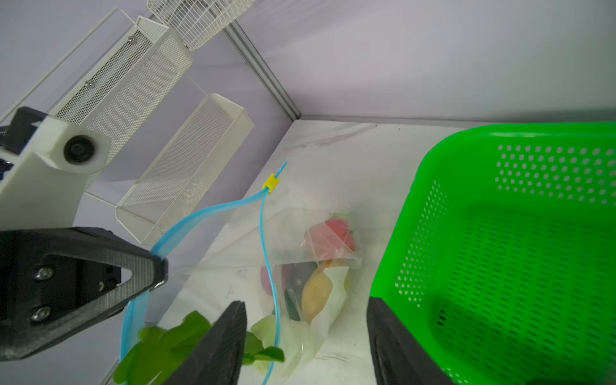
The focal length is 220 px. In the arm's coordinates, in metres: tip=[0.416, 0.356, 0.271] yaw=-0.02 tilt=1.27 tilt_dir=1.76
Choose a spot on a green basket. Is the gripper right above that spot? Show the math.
Green basket: at (495, 279)
Spot straight below the gripper: (419, 360)
Offset right in the image ~ 0.106 m
Offset up in the image ~ 0.063 m
Image right, in the arm's axes = (cos(yaw), sin(yaw)) = (cos(-0.02), sin(-0.02)) = (1.000, -0.020)
Image up, in the arm's axes = (-sin(yaw), cos(yaw)) = (0.020, 1.000)
Move = offset right * image right + offset up * image up = 0.106 * (1.000, -0.020) + 0.063 * (0.020, 1.000) = (0.107, 0.061) m
Target = tip + move = (0.416, 0.356) + (0.107, 0.061) = (0.523, 0.417) m
Distance to move = sqrt(0.107**2 + 0.061**2) = 0.123 m
Lined up (within 0.02 m)? 0.123 >= 0.02, so no
